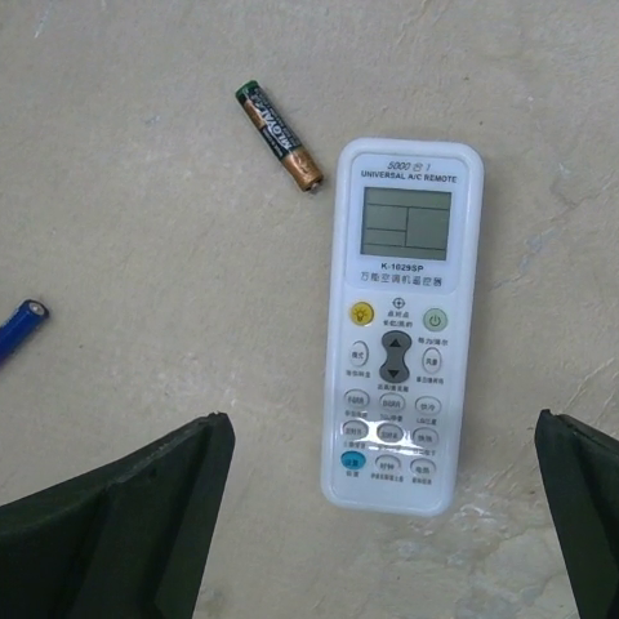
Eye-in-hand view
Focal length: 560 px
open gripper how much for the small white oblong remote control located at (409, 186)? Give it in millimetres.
48
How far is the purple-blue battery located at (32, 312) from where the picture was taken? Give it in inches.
8.7
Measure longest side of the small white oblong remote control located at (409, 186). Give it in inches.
5.1
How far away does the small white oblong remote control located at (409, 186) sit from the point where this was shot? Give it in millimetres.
184
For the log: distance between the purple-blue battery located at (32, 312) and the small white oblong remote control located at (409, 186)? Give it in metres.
0.158
